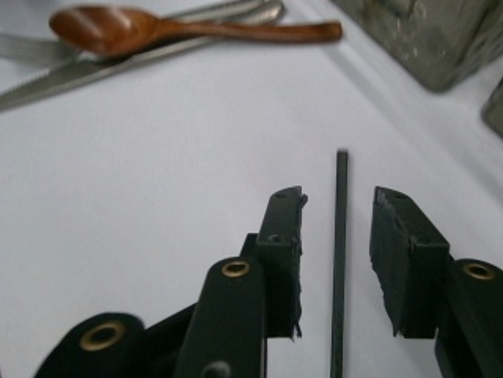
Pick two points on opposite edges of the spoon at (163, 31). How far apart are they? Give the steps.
Actual size: about 17.9 cm
Edge pixels: (55, 31), (341, 31)
Apparent size = 341 - 55 = 286 px
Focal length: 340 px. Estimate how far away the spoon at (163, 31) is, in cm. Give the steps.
Distance = focal length * actual size / apparent size = 340 * 17.9 / 286 = 21.3 cm
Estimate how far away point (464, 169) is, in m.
0.181
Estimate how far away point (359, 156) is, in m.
0.189
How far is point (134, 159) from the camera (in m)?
0.200
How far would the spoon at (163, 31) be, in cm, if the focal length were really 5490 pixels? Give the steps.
Distance = focal length * actual size / apparent size = 5490 * 17.9 / 286 = 343.6 cm
